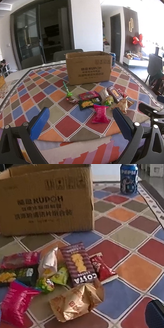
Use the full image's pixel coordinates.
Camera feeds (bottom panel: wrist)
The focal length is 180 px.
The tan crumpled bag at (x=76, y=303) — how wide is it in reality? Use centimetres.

About 3.9 cm.

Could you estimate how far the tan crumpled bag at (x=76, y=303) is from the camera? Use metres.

0.219 m from the camera.

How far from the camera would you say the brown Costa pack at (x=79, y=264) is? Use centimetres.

Roughly 29.6 cm.

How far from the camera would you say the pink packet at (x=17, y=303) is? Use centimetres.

I'd say 23.4 cm.

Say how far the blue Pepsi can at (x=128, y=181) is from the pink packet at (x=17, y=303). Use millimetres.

Around 509 mm.

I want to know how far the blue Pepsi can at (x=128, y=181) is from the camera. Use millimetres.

545 mm or so.

